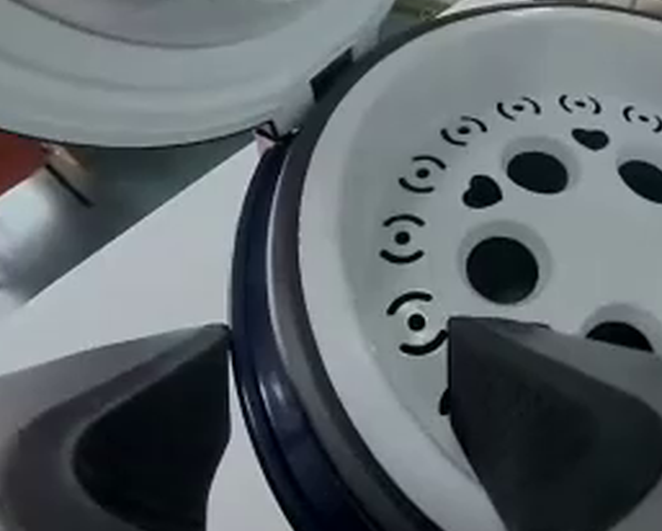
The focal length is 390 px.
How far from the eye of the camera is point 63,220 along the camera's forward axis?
1.369m

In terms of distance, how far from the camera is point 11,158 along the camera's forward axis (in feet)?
3.557

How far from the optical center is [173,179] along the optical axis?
1408 millimetres

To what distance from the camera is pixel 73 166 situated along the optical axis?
4.949ft
